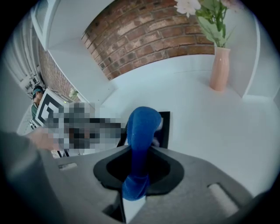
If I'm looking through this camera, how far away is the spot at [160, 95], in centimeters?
23 cm
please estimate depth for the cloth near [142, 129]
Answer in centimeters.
10 cm
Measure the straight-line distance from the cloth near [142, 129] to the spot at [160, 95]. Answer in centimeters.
16 cm
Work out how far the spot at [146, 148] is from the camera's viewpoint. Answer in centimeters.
9 cm
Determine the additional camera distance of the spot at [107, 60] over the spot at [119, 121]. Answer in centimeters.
18 cm
